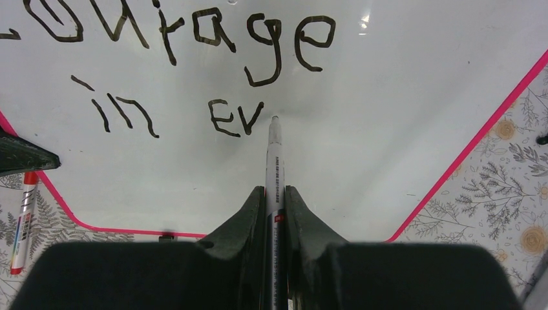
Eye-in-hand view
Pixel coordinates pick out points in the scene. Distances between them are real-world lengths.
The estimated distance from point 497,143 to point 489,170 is 3.9 centimeters.
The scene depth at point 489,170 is 37.7 centimeters.
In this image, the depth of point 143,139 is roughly 20.9 centimeters.
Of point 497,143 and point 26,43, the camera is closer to point 26,43.
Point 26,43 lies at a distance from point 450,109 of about 26.6 centimeters.
